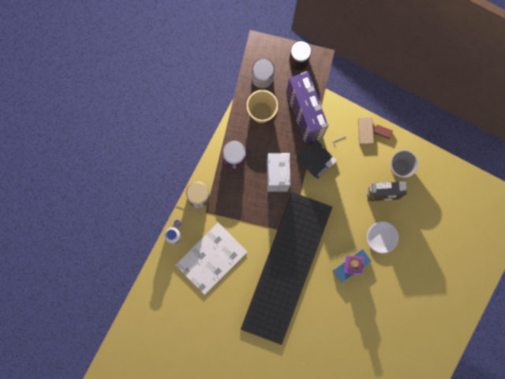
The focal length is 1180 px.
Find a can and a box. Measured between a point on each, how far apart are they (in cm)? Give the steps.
Can: at (263, 73), depth ~ 343.3 cm
Box: at (316, 159), depth ~ 350.3 cm
Difference in the image plane ~ 29.6 cm
Depth difference = 350.3 - 343.3 = 7.0 cm
Straight-line distance = sqrt(difference in the image plane**2 + depth difference**2) = sqrt(29.6**2 + 7.0**2) = 30.4 cm
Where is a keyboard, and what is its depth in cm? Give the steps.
Pixel: (286, 268)
Edge pixels: (261, 336), (312, 199)
Span in pixels = sqrt((312 - 261)**2 + (336 - 199)**2) = 146 px
Actual span ~ 43.1 cm
Depth = focal length * actual span / span in pixels = 1180 * 43.1 / 146 = 348.3 cm
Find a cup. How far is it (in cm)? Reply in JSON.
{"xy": [404, 163], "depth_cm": 353.2}
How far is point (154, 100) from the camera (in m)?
4.45
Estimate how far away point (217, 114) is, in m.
4.45
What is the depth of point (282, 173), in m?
3.36
